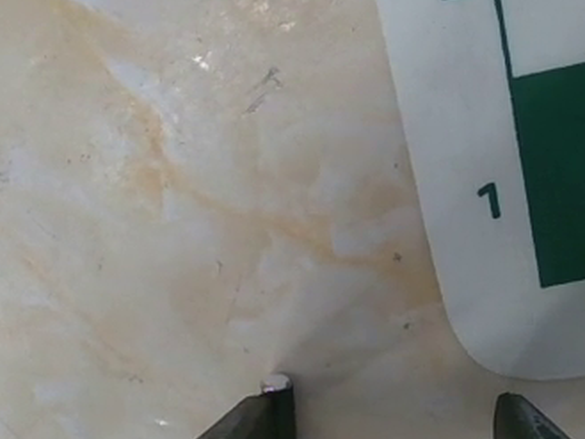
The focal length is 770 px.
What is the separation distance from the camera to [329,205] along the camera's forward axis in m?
0.140

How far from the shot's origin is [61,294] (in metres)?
0.157

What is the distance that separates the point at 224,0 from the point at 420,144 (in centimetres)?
4.0

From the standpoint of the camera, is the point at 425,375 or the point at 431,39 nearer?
the point at 431,39

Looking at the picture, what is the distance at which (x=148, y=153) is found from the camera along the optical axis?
14.4 centimetres

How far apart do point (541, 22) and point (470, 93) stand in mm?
16

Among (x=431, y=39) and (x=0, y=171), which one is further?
(x=0, y=171)

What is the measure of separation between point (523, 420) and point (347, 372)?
0.137 ft

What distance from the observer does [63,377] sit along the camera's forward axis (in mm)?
163

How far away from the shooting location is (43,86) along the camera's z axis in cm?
14.4

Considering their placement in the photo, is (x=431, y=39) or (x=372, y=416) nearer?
(x=431, y=39)

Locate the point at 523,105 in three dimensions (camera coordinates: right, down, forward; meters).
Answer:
(0.038, -0.019, 0.126)

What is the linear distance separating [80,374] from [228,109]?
0.211 ft

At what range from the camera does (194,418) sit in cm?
16.0

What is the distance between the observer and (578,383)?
140 millimetres

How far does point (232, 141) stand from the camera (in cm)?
14.0

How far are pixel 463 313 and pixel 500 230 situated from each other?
0.70 inches

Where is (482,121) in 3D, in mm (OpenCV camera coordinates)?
(32, -16, 128)

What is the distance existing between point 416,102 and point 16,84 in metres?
0.070

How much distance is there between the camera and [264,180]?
0.462 ft

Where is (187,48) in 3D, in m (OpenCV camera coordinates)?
(-0.017, -0.028, 0.136)
